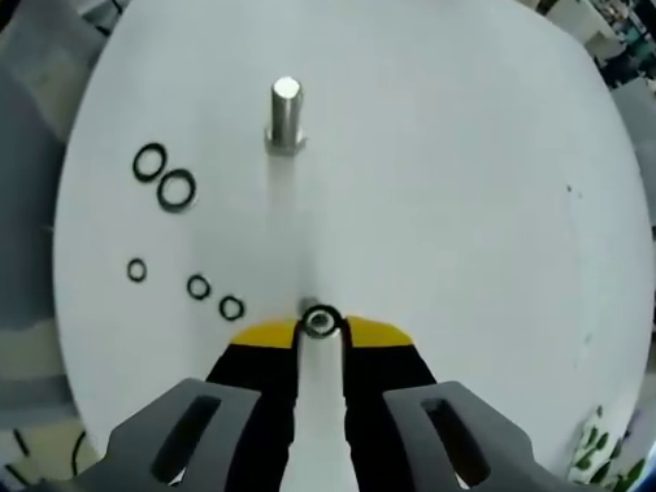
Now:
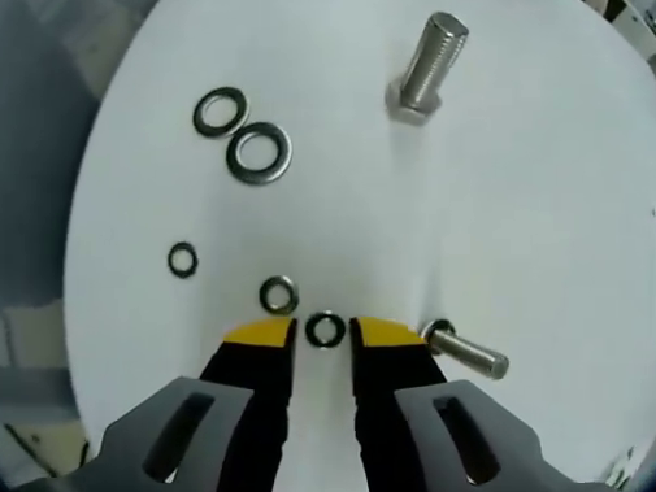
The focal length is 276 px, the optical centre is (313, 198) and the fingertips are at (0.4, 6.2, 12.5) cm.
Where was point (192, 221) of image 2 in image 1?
[140, 242]
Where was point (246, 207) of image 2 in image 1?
[173, 229]
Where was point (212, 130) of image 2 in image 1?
[146, 176]
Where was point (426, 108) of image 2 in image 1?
[292, 145]
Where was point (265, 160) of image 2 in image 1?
[182, 196]
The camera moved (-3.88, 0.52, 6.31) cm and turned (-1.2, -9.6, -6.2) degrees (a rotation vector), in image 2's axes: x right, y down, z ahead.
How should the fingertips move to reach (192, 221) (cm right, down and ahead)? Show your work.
Match in image 1: (140, 242)
Lens distortion: too large to triangulate
Depth by eye: about 13.2 cm
Right of the camera: about -6.2 cm
Down from the camera: about 1.2 cm
Offset = (right, down, depth) - fingertips = (-6.2, 1.2, 13.2) - (0.4, 6.2, 12.5) = (-6.6, -5.0, 0.7) cm
Between the fingers? no
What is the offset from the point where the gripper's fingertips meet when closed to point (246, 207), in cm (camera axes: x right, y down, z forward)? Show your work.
Match in image 1: (173, 229)
Lens distortion: too large to triangulate
Depth by eye: about 13.4 cm
Right of the camera = (x - centre x) * depth / focal length = (246 - 313) * 13.4 / 276 = -3.3 cm
Down from the camera = (y - centre y) * depth / focal length = (207 - 198) * 13.4 / 276 = 0.4 cm
Offset = (right, down, depth) - fingertips = (-3.3, 0.4, 13.4) - (0.4, 6.2, 12.5) = (-3.7, -5.8, 0.9) cm
Between the fingers? no
